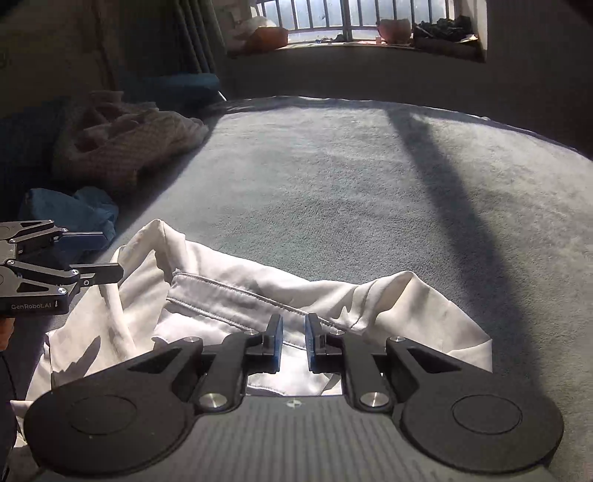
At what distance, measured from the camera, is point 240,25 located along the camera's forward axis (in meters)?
1.32

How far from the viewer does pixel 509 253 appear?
23.9 centimetres

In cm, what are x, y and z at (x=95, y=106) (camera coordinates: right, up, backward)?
(-50.9, 37.5, -49.7)

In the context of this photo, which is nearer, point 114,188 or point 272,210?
point 272,210

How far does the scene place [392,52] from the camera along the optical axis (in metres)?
0.98

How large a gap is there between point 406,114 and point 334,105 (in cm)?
19.3

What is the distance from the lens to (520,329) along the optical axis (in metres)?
0.18

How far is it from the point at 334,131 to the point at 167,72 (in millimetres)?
1226

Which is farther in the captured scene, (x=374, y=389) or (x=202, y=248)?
(x=202, y=248)

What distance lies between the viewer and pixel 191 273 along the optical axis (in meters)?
0.24

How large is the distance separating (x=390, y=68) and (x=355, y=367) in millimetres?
1394

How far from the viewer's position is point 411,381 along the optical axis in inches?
2.49

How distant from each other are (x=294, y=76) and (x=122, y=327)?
1.42 m

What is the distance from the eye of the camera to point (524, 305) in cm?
19.4

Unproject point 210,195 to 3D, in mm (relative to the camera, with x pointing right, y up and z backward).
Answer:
(-124, 85, -392)

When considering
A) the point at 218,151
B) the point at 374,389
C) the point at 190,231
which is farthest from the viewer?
the point at 218,151

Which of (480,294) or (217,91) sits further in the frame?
(217,91)

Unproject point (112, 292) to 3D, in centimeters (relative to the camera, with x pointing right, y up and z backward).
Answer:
(-19.0, -4.0, -24.2)

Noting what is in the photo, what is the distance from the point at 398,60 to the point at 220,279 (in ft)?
4.31

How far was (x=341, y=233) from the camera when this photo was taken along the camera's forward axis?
0.30 m

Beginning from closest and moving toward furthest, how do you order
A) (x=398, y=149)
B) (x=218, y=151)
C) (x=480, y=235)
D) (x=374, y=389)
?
(x=374, y=389), (x=480, y=235), (x=398, y=149), (x=218, y=151)

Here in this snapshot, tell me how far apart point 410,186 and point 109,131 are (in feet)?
1.93

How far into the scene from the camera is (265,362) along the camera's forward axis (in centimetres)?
8.7
